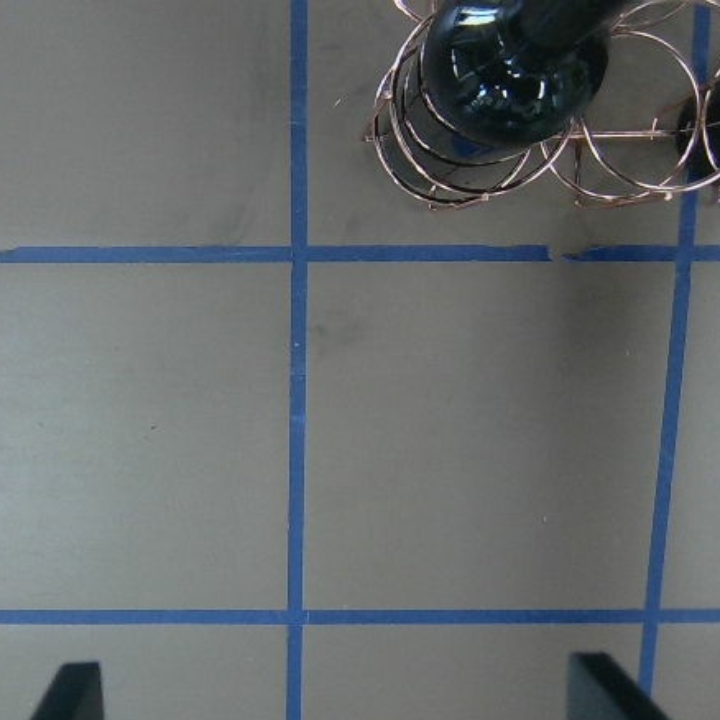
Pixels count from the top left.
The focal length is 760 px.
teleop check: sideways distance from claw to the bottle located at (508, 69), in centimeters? 7.4 cm right
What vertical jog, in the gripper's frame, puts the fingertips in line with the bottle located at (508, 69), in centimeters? 16.6 cm up
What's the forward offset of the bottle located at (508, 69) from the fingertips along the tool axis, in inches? 5.3 in
